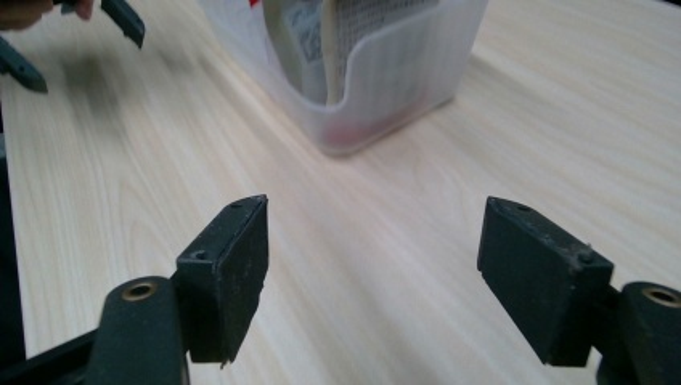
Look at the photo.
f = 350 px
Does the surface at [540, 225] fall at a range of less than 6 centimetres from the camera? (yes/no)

No.

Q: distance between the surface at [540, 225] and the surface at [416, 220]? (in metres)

About 0.135 metres.

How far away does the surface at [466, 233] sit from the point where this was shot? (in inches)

About 8.2 inches.

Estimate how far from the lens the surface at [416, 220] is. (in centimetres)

About 21.5 centimetres.

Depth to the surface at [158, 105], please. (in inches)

About 11.8 inches.

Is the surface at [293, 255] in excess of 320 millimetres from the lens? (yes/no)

No.

